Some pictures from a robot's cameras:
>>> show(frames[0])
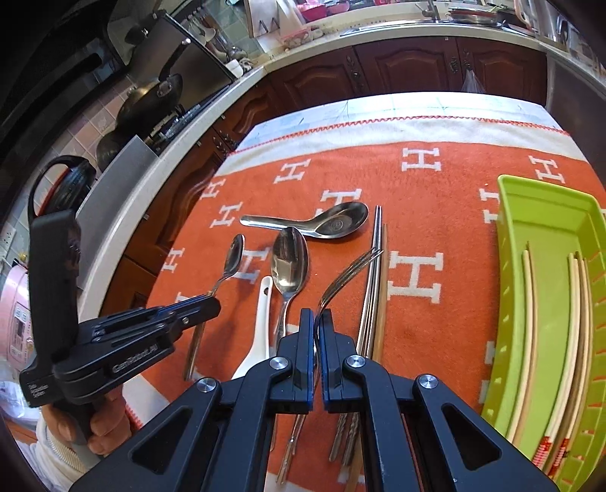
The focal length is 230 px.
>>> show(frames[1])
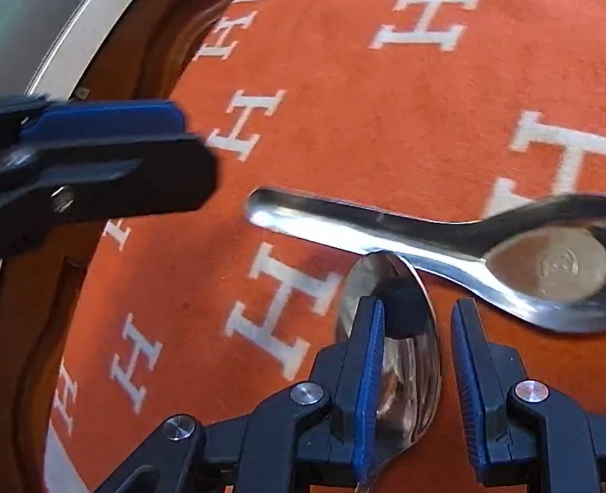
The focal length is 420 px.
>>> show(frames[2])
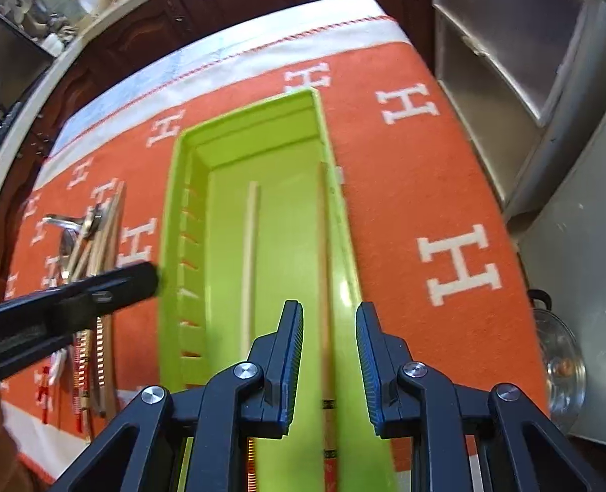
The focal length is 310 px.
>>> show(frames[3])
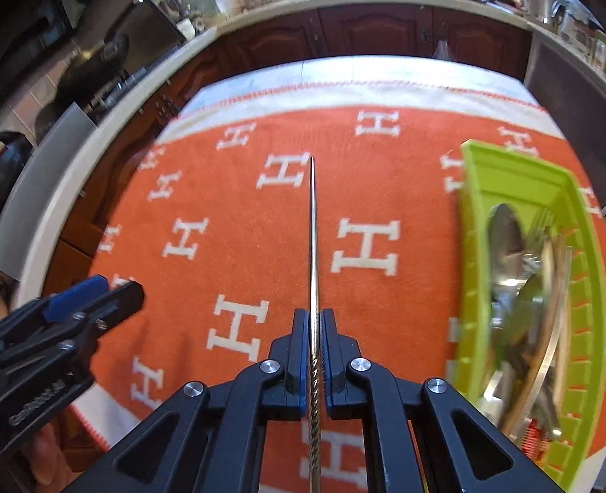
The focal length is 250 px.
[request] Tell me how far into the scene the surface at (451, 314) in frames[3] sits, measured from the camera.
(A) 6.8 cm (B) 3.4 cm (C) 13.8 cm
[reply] C
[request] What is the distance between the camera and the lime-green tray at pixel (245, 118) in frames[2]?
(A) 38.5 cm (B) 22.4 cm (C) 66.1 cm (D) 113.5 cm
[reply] B
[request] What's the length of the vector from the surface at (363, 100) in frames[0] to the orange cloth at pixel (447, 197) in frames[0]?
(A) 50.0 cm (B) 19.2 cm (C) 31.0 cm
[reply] C
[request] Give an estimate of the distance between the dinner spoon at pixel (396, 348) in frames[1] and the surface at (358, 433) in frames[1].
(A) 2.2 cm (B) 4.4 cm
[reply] B
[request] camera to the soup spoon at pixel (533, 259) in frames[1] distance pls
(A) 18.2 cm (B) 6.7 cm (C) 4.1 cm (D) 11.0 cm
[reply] D
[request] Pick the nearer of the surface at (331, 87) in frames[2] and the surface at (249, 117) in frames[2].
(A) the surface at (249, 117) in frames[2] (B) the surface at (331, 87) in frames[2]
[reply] A
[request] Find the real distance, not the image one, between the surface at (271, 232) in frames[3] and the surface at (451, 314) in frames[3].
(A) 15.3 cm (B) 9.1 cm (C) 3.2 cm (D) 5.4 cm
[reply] A
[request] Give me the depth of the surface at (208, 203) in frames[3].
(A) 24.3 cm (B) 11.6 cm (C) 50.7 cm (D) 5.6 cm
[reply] A
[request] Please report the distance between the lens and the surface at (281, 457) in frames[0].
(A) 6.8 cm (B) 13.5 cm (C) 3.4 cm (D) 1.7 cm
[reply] B
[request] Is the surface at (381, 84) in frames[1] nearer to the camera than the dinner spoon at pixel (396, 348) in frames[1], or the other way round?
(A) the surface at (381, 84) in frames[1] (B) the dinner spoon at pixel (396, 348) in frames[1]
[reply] B
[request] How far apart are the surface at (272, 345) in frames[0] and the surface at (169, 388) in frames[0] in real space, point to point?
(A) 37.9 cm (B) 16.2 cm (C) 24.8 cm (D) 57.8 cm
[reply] B
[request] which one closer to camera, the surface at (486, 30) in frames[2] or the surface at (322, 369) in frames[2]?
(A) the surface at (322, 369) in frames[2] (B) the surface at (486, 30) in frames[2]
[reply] A
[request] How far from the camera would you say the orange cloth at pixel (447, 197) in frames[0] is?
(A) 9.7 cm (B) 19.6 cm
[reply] B
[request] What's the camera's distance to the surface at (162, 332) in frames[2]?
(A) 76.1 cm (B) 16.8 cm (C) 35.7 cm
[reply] B
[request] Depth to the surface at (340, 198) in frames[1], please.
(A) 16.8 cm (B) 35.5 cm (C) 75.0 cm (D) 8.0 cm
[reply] A
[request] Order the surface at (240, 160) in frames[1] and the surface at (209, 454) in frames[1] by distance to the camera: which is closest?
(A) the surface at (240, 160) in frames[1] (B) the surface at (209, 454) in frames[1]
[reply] B
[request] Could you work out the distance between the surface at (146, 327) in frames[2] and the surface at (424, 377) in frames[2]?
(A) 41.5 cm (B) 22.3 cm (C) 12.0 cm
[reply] B
